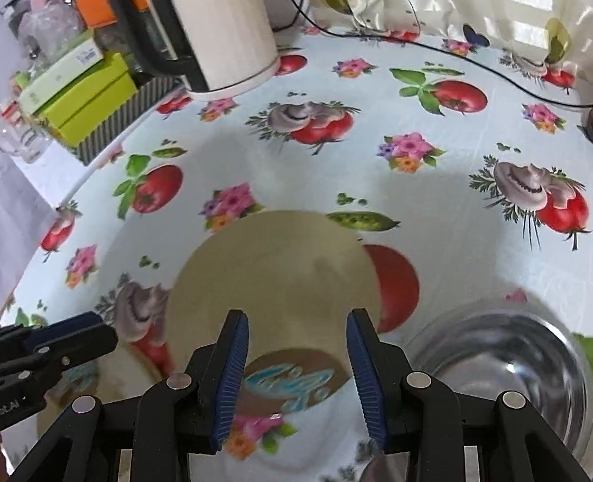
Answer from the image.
The z-distance from the camera to the surface at (381, 396) is 7 cm.
The z-distance from the camera to the surface at (163, 408) is 7 cm.
The z-distance from the camera to the surface at (480, 307) is 15 cm.
The z-distance from the camera to the surface at (83, 220) is 34 cm.
The z-distance from the camera to the surface at (191, 104) is 41 cm.
The z-distance from the camera to the surface at (351, 303) is 20 cm.
The surface at (378, 183) appears at a camera distance of 26 cm.
